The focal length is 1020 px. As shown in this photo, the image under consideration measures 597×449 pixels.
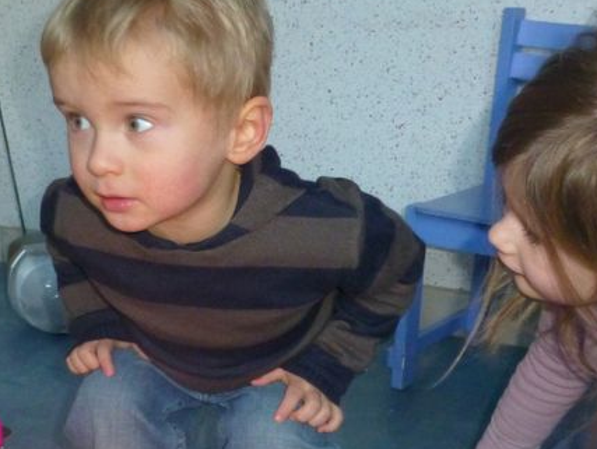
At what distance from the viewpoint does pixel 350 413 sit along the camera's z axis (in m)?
1.71

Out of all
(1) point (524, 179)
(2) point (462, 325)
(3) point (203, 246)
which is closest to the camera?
(1) point (524, 179)

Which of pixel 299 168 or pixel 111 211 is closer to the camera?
pixel 111 211

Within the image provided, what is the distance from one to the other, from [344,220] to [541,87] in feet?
0.94

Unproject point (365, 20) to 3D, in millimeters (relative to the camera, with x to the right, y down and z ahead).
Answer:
(121, -377, 1986)

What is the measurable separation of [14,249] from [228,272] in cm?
103

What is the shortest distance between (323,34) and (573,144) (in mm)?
1228

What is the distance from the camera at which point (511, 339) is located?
201 cm

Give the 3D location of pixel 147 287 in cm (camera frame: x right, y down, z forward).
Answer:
(-17, 7, 114)

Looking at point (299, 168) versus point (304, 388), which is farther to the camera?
point (299, 168)

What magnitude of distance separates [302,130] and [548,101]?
1217 millimetres

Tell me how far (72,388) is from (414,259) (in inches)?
30.9

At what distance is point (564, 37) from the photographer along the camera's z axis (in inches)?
68.1

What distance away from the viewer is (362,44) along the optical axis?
200cm

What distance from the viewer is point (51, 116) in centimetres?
233

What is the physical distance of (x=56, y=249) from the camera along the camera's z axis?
1216 mm

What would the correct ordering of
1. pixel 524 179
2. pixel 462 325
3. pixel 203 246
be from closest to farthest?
pixel 524 179 → pixel 203 246 → pixel 462 325

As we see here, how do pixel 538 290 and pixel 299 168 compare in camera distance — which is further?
pixel 299 168

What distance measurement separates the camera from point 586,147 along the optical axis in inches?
33.1

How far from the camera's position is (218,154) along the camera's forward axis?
3.38 feet

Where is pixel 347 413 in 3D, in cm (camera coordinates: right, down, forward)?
(8, 32, 171)

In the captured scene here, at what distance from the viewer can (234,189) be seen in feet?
3.70

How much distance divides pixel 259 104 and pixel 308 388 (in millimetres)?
318
